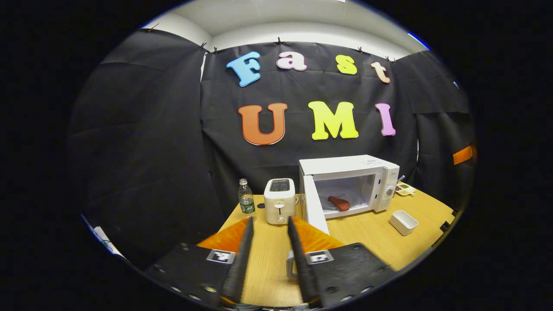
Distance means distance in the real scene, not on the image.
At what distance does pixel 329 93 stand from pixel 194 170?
103.6 cm

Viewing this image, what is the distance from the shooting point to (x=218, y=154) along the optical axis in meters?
0.829

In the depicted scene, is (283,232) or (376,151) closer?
(283,232)

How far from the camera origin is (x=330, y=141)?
0.842 metres

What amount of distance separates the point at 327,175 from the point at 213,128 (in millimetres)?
724

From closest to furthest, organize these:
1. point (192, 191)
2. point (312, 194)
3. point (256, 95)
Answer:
1. point (312, 194)
2. point (192, 191)
3. point (256, 95)

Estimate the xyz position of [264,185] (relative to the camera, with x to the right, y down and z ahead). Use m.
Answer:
(-0.069, 0.206, 0.854)

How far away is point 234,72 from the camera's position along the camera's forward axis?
771 mm

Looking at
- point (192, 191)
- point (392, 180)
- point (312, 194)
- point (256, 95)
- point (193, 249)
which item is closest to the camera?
point (193, 249)

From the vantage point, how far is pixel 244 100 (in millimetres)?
801

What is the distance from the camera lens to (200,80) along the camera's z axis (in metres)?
0.705

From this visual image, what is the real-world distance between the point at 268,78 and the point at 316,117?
44.4 cm

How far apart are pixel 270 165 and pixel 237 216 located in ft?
1.328

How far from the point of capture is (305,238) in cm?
9.2

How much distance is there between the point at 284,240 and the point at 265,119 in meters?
0.733

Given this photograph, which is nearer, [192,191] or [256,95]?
[192,191]

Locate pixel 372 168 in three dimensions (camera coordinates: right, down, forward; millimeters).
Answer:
(364, 49, 424)

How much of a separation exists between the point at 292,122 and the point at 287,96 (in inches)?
8.21

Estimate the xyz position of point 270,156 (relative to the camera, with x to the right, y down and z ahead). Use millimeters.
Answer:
(-27, -8, 841)

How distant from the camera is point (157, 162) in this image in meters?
0.518

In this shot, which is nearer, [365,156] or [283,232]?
[283,232]

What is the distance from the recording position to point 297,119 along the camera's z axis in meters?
0.827

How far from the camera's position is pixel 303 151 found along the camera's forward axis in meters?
0.844
